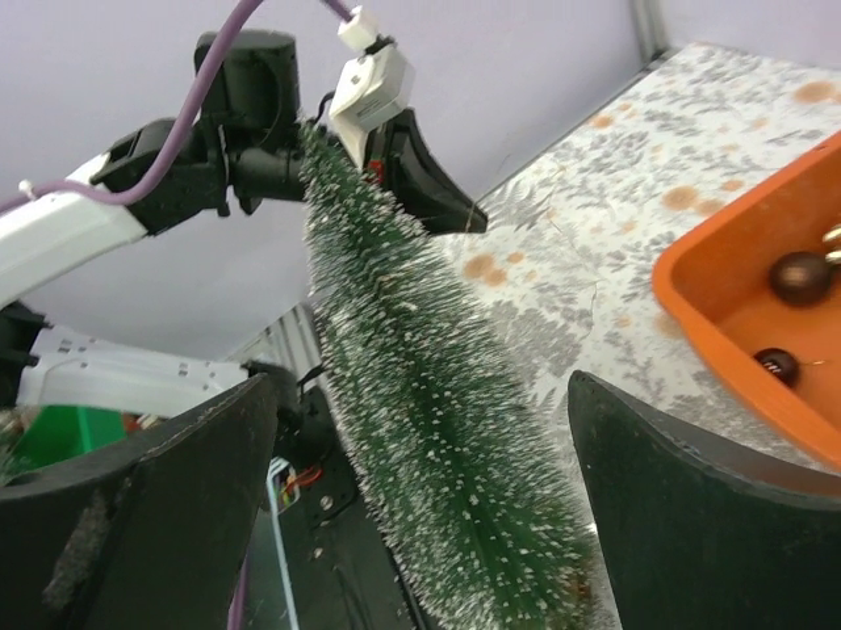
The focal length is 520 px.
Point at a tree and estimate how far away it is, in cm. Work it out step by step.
Position in the image: (465, 488)
Endpoints: (340, 427), (502, 346)
Apparent size = sqrt((502 - 340)^2 + (427 - 346)^2) = 181 px
Physical size: about 9.2 cm
Distance from the camera = focal length * physical size / apparent size = 520 * 9.2 / 181 = 26.4 cm
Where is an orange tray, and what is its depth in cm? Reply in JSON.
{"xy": [711, 276], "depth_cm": 45.8}
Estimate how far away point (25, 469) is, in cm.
66.8
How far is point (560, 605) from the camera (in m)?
0.33
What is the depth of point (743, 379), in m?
0.35
